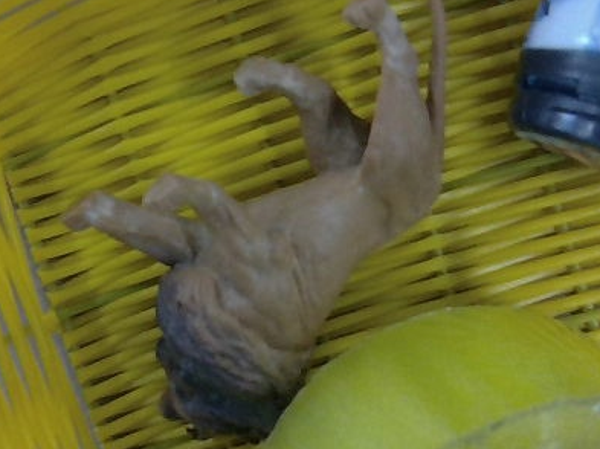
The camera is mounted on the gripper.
[INFO] the tape near (454, 400) z distance from camera: 13.3 centimeters
[INFO] the point at (45, 119) minus the toy lion near (287, 261) depth: 3.3 centimeters
[INFO] the point at (585, 278) vs the point at (254, 77) closest: The point at (254, 77)
[INFO] the point at (238, 132) or the point at (252, 213) farther away: The point at (238, 132)
[INFO] line length the tape near (454, 400) to the toy lion near (287, 261): 4.6 centimeters
[INFO] the point at (243, 306) to the point at (238, 132) straight line: 5.5 centimeters
[INFO] sensor-to-point at (260, 381) distance: 15.6 centimeters
[INFO] the point at (243, 306) range from camera: 15.3 centimeters
